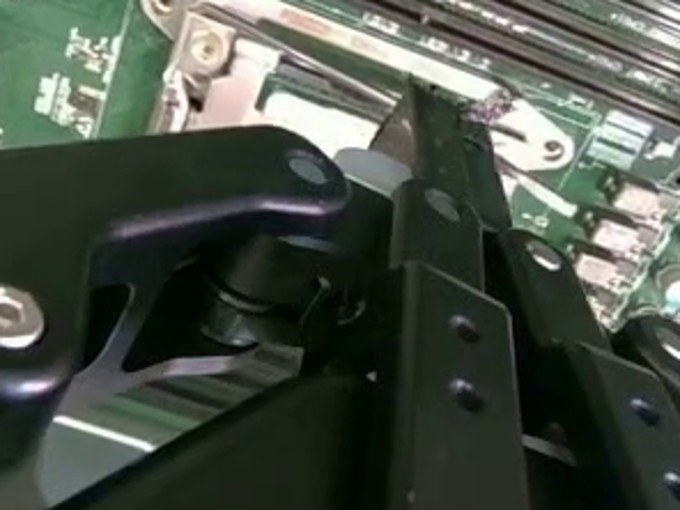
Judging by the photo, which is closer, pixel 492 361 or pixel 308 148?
pixel 492 361

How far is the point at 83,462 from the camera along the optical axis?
0.245 m

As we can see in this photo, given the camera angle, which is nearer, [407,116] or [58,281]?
[58,281]

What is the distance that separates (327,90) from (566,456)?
4.89 inches

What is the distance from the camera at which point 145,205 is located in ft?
0.301

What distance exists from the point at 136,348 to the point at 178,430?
16.3 centimetres

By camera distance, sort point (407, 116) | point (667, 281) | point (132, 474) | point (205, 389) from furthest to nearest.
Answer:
1. point (205, 389)
2. point (667, 281)
3. point (407, 116)
4. point (132, 474)

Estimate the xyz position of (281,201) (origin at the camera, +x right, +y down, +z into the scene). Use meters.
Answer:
(-0.007, -0.006, 0.103)

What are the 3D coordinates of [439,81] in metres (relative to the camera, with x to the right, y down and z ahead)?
(0.022, -0.039, 0.201)

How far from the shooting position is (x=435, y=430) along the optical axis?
7.7 centimetres

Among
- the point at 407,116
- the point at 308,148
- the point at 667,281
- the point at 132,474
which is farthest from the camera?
the point at 667,281

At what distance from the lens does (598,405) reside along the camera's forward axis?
0.298 feet

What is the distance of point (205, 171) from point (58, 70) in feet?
0.395

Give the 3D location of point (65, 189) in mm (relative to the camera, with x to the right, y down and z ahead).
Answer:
(-26, -6, 88)

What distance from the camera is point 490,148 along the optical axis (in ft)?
0.486

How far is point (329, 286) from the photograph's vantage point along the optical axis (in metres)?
0.110

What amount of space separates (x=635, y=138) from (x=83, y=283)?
0.159m

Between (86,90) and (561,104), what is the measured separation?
4.28 inches

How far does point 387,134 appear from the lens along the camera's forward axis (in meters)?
0.151

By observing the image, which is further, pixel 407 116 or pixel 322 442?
pixel 407 116

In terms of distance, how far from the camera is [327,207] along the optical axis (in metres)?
0.107

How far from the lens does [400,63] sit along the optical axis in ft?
0.653

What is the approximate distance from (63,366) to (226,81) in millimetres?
135
